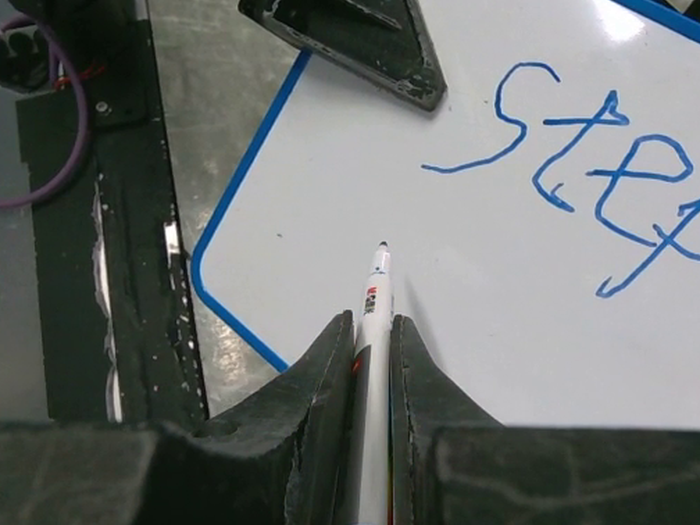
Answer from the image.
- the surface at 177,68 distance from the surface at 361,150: 37 centimetres
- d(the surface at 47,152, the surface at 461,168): 43 centimetres
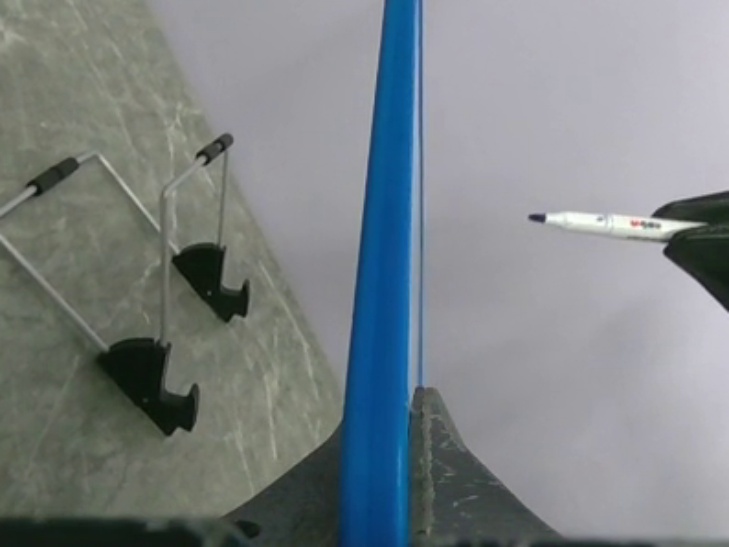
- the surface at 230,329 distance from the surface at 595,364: 38 centimetres
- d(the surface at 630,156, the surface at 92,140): 50 centimetres
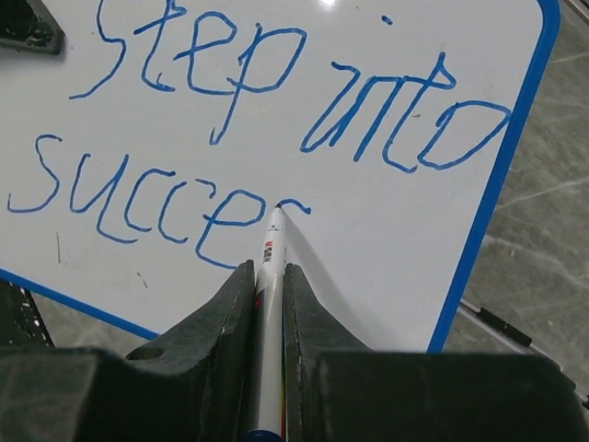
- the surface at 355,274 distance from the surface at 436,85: 9 centimetres
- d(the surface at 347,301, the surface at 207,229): 8 centimetres
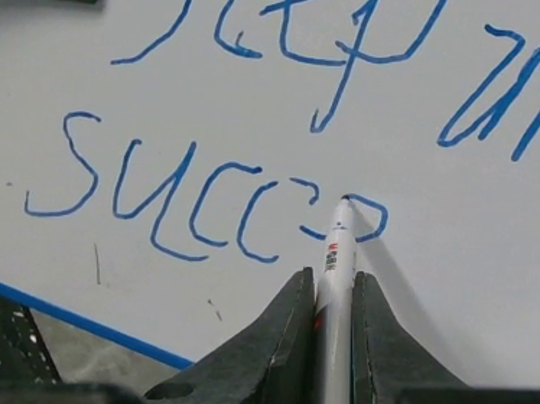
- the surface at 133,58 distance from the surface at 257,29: 5 centimetres
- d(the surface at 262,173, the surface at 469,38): 9 centimetres
